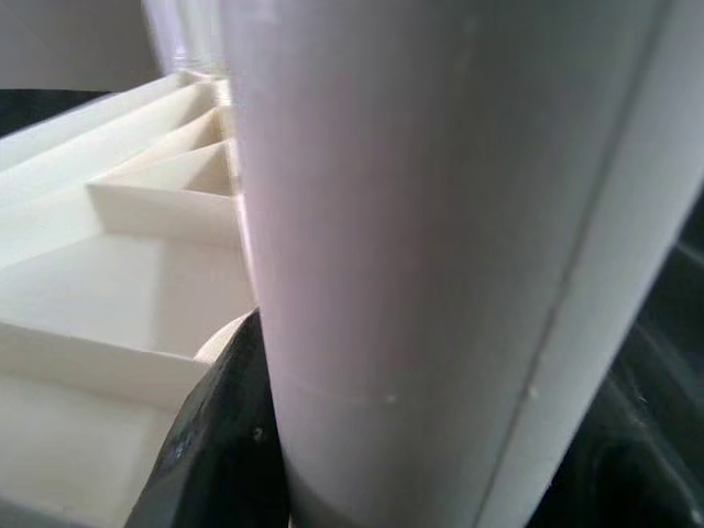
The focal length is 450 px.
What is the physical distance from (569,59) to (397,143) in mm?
17

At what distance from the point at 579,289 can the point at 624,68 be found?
2.6cm

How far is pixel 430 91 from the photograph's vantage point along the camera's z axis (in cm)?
4.1

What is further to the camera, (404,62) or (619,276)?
(619,276)

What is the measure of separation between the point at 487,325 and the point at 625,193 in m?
0.02

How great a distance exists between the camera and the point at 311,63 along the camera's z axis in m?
0.04

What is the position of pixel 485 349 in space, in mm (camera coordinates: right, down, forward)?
(16, 11, 54)

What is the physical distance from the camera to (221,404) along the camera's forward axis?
0.06 meters

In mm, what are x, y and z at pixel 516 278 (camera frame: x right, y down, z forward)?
(18, 2, 50)

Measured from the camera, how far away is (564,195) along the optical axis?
0.153 feet

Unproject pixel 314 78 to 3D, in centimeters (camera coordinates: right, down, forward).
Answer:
(-0.4, -1.8, 4.4)

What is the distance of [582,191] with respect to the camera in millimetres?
47

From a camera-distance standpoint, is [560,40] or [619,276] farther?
[619,276]

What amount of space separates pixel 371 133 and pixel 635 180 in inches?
1.23

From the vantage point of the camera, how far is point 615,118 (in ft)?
0.15

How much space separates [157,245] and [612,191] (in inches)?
9.41

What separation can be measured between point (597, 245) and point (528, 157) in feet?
0.06

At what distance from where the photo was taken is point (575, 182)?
0.05 metres

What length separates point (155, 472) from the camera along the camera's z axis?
0.06 meters

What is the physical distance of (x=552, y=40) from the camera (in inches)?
1.52
